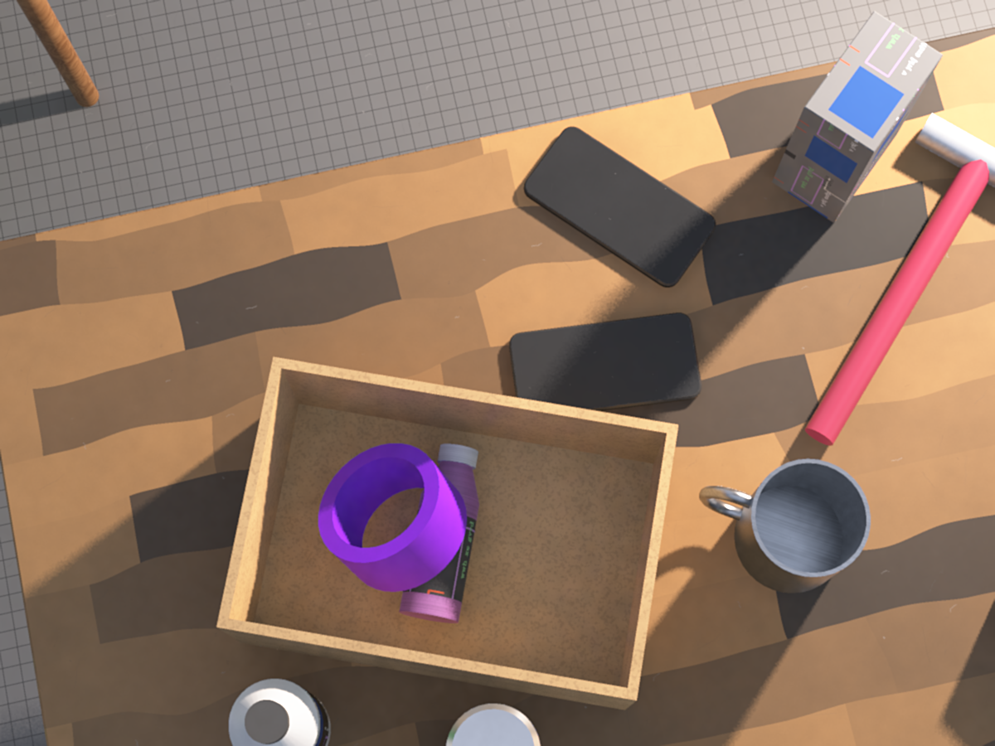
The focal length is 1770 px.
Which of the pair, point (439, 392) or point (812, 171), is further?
point (812, 171)

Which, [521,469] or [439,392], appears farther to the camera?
[521,469]

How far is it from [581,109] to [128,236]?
80.6 cm

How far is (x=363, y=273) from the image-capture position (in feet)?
4.724

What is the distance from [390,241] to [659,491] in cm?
32.8

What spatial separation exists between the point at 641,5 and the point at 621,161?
0.751m

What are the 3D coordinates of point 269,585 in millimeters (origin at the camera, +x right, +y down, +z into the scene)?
(-177, 165, 1376)

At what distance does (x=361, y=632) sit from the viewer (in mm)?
1367

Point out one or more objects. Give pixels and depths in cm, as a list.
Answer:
- box [855, 115]: 130.0 cm

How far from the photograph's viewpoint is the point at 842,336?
4.679ft

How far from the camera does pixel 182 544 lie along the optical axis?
1.387 m

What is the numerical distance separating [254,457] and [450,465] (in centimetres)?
16.2

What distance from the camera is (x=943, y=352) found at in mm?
1423

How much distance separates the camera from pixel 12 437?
140.8 cm

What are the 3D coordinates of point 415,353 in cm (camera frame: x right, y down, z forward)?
(-6.6, -1.6, 142.4)

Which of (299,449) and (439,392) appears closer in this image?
(439,392)

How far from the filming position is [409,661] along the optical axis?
125.7 cm

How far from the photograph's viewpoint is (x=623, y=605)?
4.501 feet
